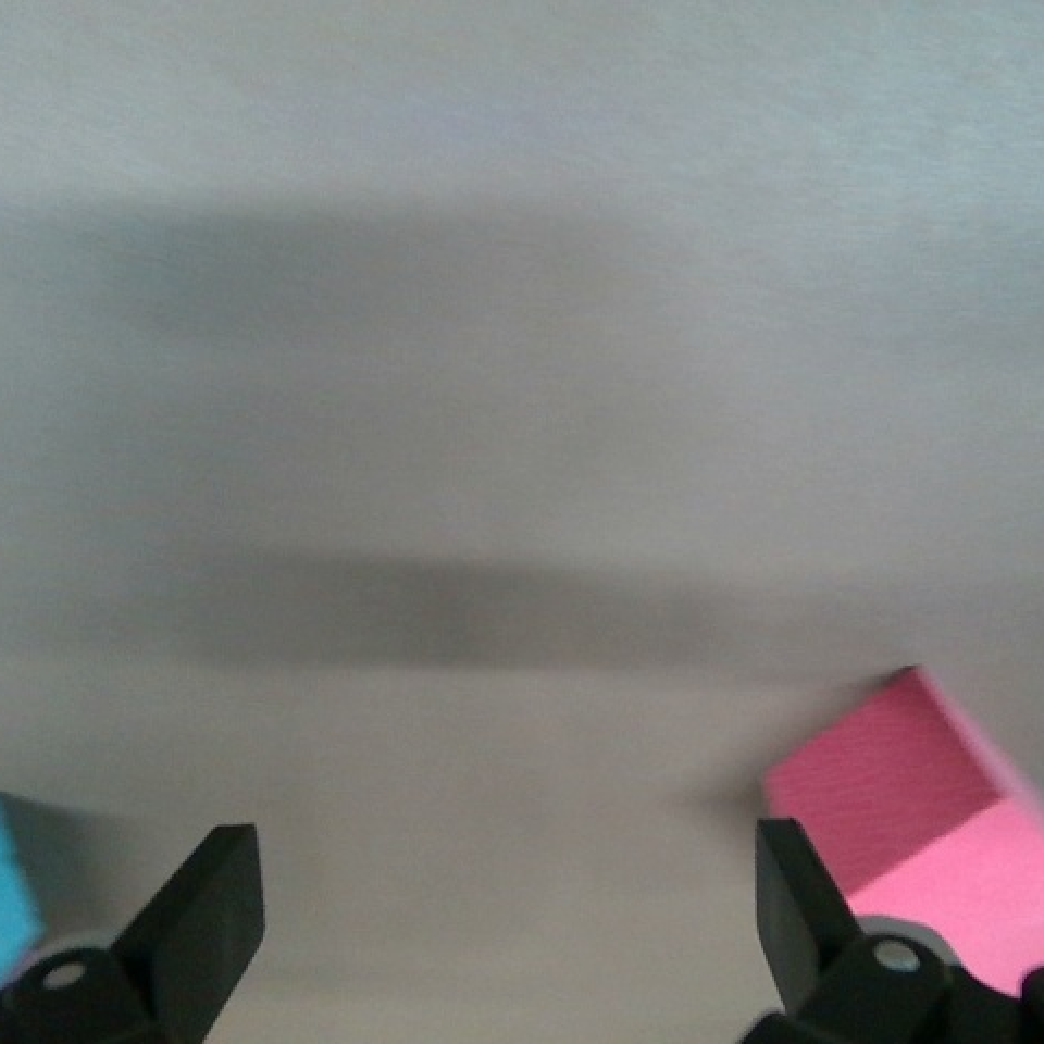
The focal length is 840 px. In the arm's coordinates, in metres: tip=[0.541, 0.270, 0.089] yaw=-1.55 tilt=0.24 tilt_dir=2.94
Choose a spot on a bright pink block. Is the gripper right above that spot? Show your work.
Bright pink block: pixel (931, 831)
Spot straight below the gripper: (542, 622)
Offset right in the picture ≈ 0.098 m
Offset up in the picture ≈ -0.030 m
Picture right, in the arm's axes = (cos(yaw), sin(yaw)) = (cos(-1.55), sin(-1.55)) = (0.021, -1.000)
Picture up, in the arm's axes = (-sin(yaw), cos(yaw)) = (1.000, 0.021)
Move = offset right × picture right + offset up × picture up = 0.098 × (0.021, -1.000) + (-0.030) × (1.000, 0.021) = (-0.028, -0.099) m
Goal = tip + move = (0.541, 0.270) + (-0.028, -0.099) = (0.513, 0.171) m
Distance to move = √((-0.028)² + (-0.099)²) = 0.103 m
Lined up (within 0.02 m)? 0.103 ≥ 0.02, so no
